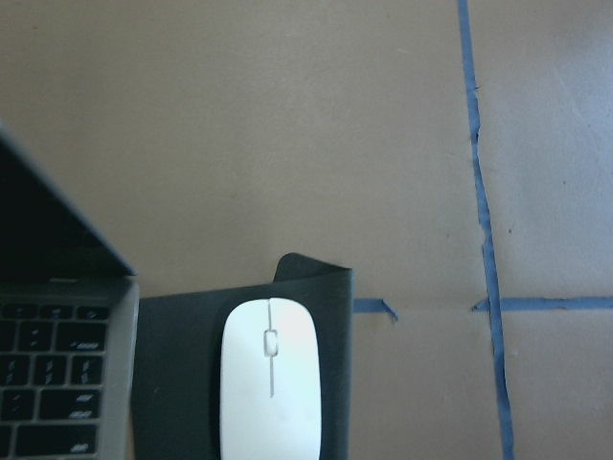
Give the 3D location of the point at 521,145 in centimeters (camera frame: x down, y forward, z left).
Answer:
(-7.3, 37.1, -17.9)

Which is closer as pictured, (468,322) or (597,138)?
(468,322)

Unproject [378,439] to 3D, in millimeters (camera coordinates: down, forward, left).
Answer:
(135, 292, -47)

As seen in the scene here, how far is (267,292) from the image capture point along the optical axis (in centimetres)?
29.1

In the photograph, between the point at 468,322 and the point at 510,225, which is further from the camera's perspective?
the point at 510,225

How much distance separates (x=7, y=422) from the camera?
0.786ft

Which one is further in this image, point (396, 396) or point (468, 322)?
point (468, 322)

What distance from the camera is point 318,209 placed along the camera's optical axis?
31.6 centimetres

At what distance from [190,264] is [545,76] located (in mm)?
345

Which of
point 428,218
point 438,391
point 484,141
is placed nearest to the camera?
point 438,391

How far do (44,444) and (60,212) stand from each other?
6.63 inches

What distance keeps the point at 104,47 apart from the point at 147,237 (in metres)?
0.14

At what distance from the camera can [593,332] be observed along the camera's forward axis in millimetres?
349

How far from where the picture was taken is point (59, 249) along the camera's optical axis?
19.2 centimetres

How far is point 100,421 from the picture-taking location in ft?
0.82

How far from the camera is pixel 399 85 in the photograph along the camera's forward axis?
13.95 inches

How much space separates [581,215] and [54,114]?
405 millimetres

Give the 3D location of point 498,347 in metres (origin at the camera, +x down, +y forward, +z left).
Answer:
(0.084, 0.326, -0.140)

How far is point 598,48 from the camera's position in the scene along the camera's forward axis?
41.8 centimetres

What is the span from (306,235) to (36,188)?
0.20 m

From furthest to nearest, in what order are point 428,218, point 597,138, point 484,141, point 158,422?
point 597,138 → point 484,141 → point 428,218 → point 158,422

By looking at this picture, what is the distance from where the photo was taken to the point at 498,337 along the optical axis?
328mm

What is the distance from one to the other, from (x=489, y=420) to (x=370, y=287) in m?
0.13
